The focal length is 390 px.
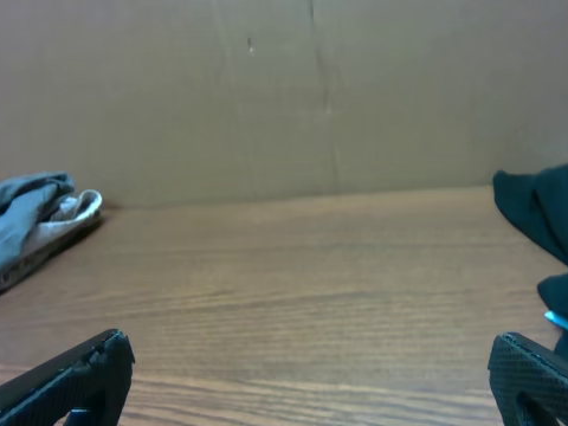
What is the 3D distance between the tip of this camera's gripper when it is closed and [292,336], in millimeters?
281

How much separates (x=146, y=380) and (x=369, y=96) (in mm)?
467

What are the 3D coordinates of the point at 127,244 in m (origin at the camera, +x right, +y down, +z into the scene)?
(-0.243, 0.049, 0.616)

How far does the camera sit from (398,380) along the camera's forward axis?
296 mm

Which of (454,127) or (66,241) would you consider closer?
(454,127)

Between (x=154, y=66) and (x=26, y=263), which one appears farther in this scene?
(x=154, y=66)

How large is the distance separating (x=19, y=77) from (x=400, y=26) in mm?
636

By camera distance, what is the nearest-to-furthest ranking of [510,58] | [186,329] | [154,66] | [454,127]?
[186,329]
[510,58]
[454,127]
[154,66]

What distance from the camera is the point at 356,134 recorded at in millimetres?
601

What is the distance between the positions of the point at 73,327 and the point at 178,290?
0.381 ft

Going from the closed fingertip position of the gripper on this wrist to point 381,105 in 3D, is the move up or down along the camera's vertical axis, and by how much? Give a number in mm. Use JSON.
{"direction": "up", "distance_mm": 197}

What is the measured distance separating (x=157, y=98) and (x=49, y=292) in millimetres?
333

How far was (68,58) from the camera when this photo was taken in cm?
64.7

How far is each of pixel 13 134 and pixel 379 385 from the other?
783mm

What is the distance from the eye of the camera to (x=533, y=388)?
7.5cm

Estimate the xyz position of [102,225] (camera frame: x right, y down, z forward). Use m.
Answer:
(-0.324, 0.022, 0.709)

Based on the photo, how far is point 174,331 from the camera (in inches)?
15.87

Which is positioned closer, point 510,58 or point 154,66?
point 510,58

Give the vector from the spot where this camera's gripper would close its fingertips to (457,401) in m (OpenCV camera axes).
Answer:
(0.120, 0.103, 0.175)

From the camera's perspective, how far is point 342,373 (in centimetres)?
31.3

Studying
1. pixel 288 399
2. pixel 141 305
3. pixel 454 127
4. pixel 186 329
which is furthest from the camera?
pixel 454 127

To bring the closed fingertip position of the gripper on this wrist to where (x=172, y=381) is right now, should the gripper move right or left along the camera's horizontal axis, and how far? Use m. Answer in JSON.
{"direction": "left", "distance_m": 0.104}

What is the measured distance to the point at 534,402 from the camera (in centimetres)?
7.6

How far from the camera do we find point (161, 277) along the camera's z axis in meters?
0.507

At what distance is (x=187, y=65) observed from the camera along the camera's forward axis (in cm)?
60.8

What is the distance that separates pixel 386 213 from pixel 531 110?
260 millimetres

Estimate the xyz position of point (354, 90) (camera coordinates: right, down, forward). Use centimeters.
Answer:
(10.7, -18.5, 57.1)
